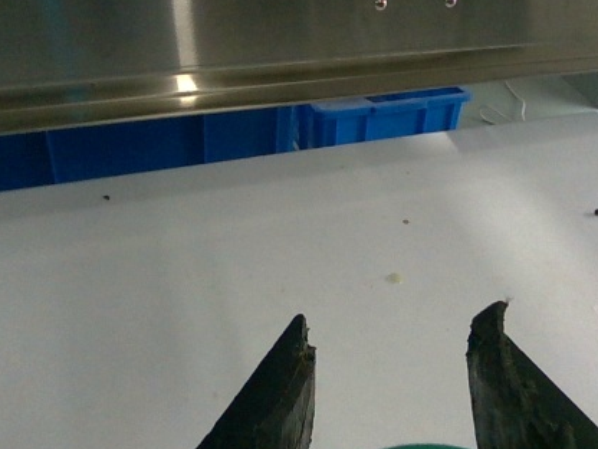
[request] Estimate the distance between the camera and the spot at (49, 156). Answer in cm.
[reply] 73.4 cm.
[request] Is it the spot at (33, 105) or the spot at (545, 402) that's closer to the camera?
[reply] The spot at (545, 402).
[request] What's the depth to the spot at (281, 53)? Answer in cm.
[reply] 41.0 cm.
[request] What's nearer the camera in this picture, the spot at (594, 123) or the spot at (265, 302)?
[reply] The spot at (265, 302).
